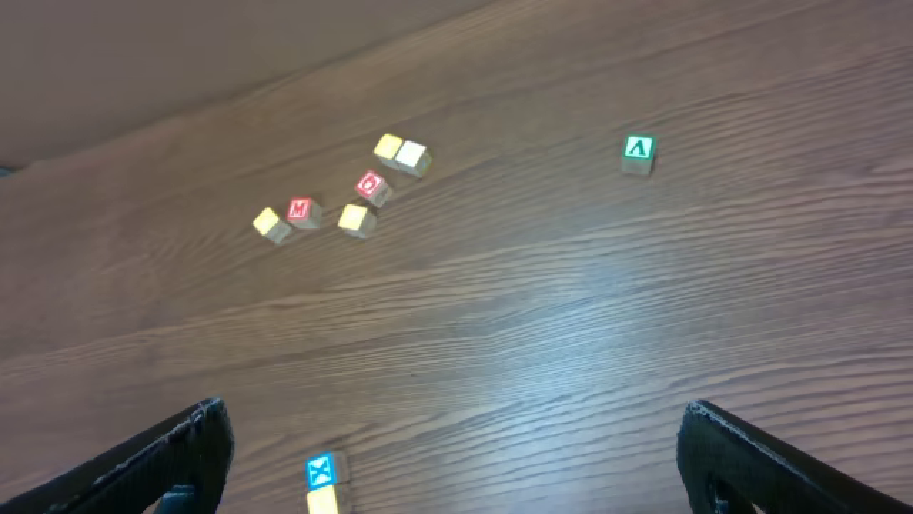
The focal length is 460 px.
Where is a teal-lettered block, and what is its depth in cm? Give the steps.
Position in the image: (638, 154)
Endpoints: (635, 173), (642, 134)
Apparent size = sqrt((642 - 635)**2 + (173 - 134)**2) = 40 px
Actual size ~ 4.1 cm
Depth = focal length * actual size / apparent size = 460 * 4.1 / 40 = 47.1 cm
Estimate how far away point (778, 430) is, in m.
0.38
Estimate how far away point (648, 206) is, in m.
0.48
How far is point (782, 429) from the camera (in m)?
0.38
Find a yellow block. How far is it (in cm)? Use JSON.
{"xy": [267, 219], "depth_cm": 59.5}
